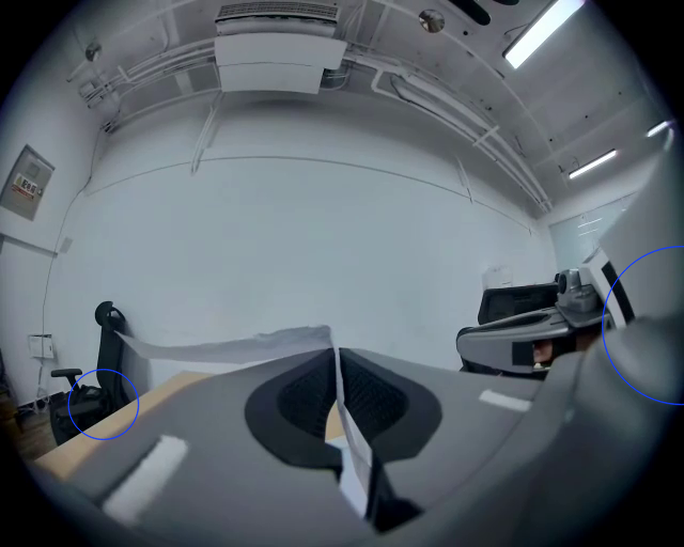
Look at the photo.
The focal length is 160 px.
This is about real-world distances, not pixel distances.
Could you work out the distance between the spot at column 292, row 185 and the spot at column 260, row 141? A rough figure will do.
524 millimetres

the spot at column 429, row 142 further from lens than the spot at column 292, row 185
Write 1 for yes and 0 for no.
1

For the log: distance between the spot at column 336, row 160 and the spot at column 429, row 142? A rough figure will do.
1458 millimetres

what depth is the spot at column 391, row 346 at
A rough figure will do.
943 millimetres

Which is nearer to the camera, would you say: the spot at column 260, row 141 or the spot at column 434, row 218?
the spot at column 260, row 141

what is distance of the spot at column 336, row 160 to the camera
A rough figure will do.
1085 millimetres

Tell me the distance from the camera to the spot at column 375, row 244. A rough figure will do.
1041 millimetres

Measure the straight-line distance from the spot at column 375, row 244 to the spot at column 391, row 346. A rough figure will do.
674 millimetres

